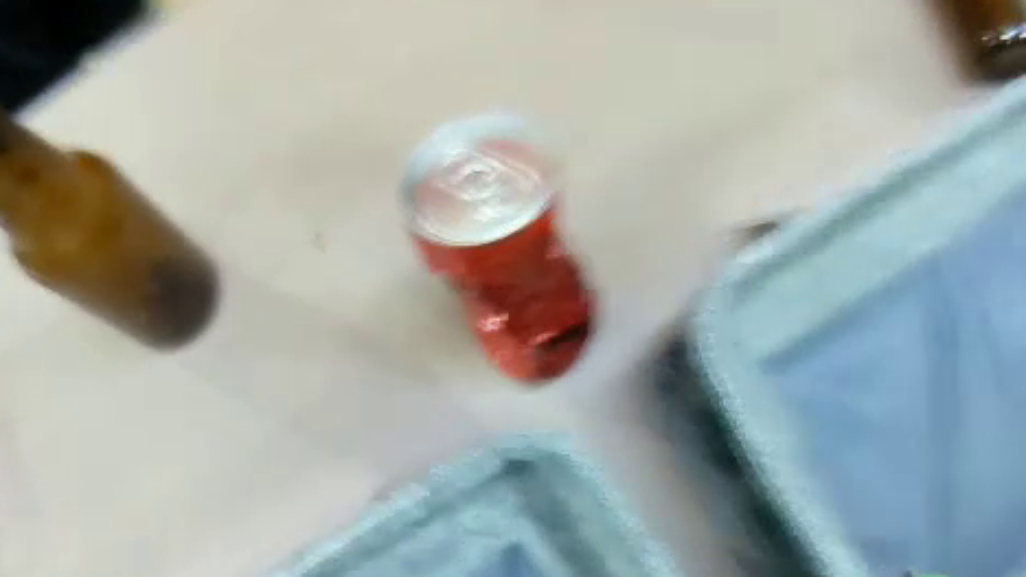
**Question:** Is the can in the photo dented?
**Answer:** Yes, the side of the can appears crumpled.

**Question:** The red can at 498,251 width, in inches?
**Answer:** 1.7 in

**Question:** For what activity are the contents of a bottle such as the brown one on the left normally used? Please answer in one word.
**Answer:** Drinking

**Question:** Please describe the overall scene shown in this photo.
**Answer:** A crumpled red can with a silver top stands on a pale surface, with a brown bottle to its left and part of another brown object at the upper right. Two light-coloured containers with pale rims are partly visible along the bottom and right side. The image is rather blurred.

